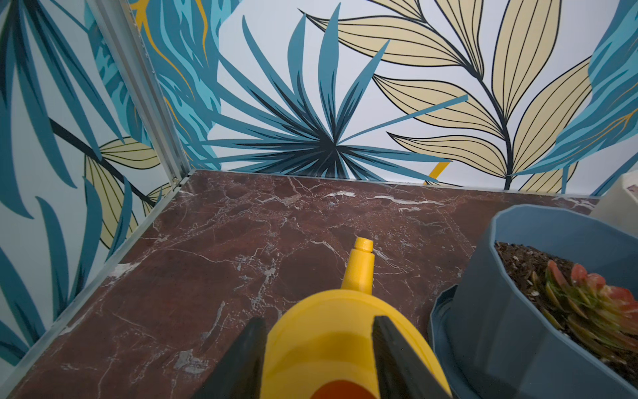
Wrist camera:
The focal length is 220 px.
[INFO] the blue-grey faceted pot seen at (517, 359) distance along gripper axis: 0.018 m
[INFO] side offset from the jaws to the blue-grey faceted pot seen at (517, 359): 0.123 m to the right
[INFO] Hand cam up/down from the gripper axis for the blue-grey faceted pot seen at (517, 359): down
